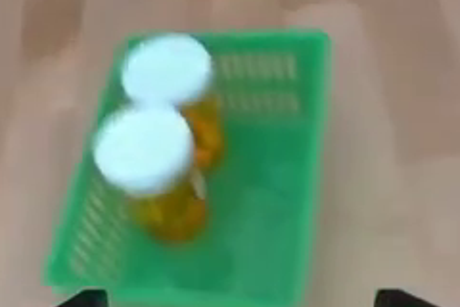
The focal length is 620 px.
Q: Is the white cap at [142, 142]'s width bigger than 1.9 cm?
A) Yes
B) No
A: A)
